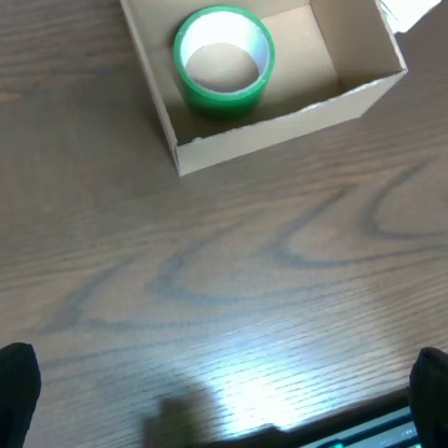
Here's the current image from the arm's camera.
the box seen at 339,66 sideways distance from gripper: right 117 mm
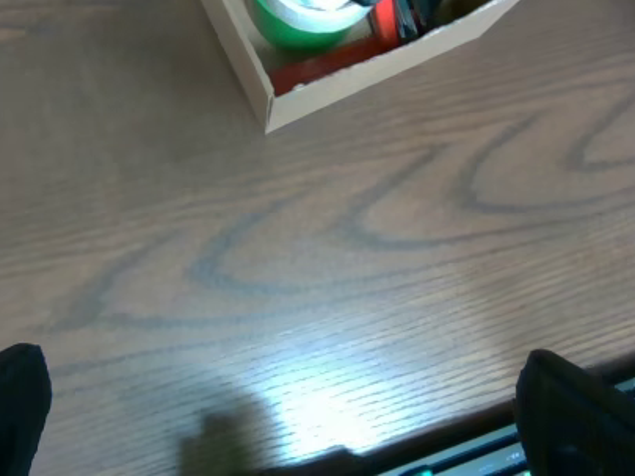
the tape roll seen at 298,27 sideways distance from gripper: right 13 mm
